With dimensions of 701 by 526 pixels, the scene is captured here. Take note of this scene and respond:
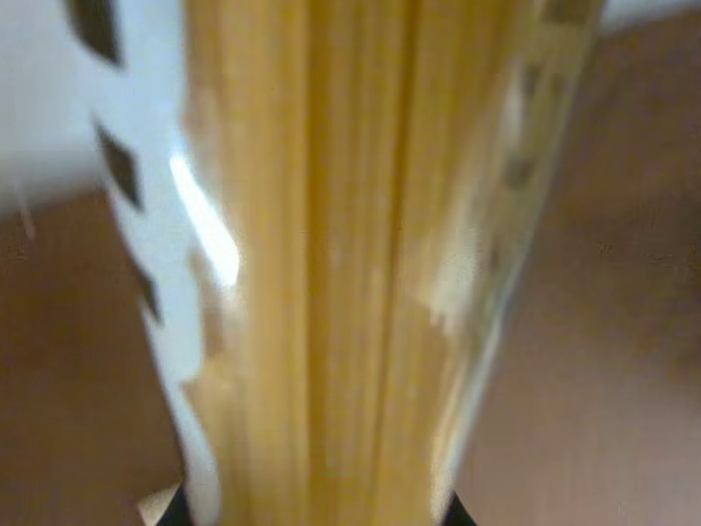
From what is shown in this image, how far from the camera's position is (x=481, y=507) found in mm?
377

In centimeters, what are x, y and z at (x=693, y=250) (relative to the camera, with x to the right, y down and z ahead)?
(24.4, -0.9, 38.3)

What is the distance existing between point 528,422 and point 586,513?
68 mm

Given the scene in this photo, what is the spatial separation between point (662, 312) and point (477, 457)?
16.6 centimetres

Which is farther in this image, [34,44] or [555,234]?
[555,234]

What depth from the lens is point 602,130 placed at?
0.41 meters

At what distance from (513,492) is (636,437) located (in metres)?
0.09

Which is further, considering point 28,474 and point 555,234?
point 28,474

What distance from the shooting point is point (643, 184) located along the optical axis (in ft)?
1.31

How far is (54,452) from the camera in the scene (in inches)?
17.81

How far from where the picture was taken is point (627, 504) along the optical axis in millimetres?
360

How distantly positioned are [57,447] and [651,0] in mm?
614

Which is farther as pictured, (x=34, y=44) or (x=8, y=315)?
(x=8, y=315)

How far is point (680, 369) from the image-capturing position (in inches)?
14.55

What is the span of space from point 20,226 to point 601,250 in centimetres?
52.6

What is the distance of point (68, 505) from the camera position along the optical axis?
0.44m

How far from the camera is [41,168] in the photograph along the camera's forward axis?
1.604 ft

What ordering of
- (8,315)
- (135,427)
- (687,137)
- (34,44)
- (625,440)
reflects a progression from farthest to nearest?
(8,315) → (135,427) → (687,137) → (625,440) → (34,44)

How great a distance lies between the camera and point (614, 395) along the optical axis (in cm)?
37.5

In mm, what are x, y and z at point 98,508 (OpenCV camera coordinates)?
(-214, 209, 434)

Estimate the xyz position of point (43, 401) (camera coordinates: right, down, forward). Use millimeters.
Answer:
(-280, 126, 464)

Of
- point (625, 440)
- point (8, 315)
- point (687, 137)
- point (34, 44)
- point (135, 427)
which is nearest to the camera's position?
point (34, 44)

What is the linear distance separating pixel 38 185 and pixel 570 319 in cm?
50.2
